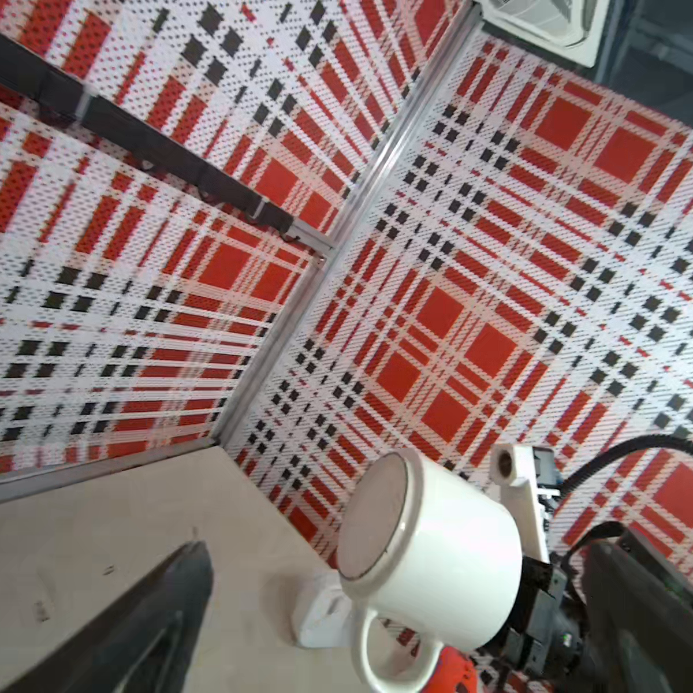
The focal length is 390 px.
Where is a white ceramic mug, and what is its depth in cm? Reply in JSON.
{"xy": [428, 542], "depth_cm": 19.4}
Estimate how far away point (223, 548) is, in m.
0.615
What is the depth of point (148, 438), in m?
0.710
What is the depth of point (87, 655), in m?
0.063
